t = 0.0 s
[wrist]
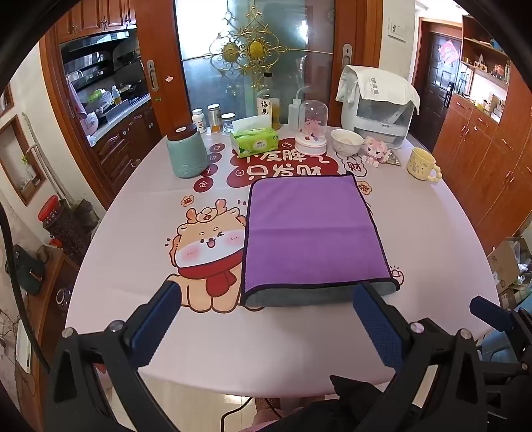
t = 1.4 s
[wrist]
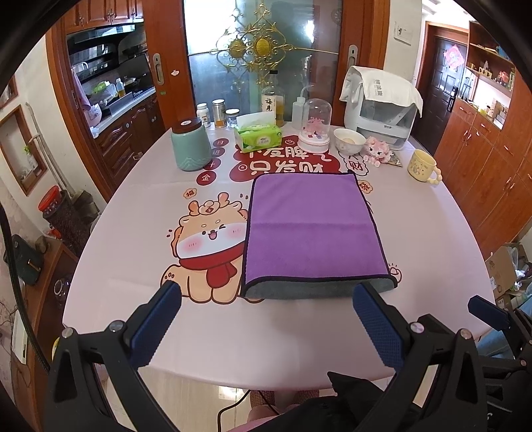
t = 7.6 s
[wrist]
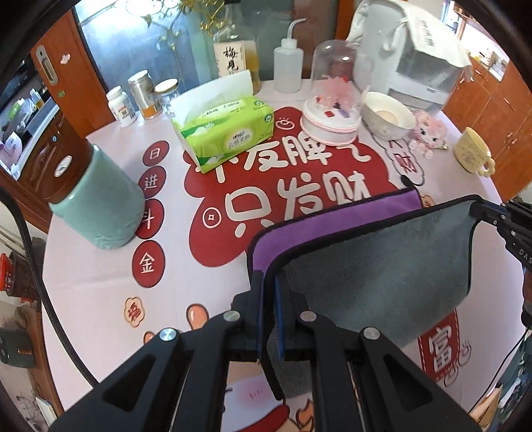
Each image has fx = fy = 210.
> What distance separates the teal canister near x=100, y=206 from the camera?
179 millimetres
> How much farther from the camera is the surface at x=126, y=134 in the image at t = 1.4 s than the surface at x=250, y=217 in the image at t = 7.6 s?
1041 millimetres
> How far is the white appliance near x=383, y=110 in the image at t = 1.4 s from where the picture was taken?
557 millimetres
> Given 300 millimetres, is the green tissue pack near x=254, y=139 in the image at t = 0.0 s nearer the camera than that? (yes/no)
No
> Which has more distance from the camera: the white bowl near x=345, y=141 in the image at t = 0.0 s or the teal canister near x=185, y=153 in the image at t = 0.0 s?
The white bowl
